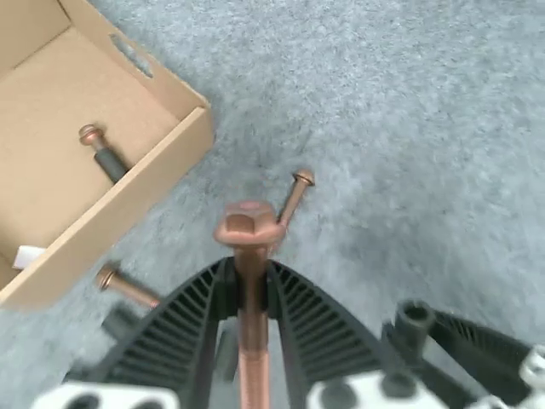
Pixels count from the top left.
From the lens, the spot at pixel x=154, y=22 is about 36.8 cm away.
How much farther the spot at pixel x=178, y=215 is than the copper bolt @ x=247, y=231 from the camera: 20.8 cm.
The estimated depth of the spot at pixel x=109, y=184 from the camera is 32.5 cm.
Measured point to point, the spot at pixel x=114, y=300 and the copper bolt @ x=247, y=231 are 23.1 cm apart.
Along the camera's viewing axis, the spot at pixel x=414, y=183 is 34.2 cm out.
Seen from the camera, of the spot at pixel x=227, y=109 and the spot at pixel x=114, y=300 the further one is the spot at pixel x=227, y=109.
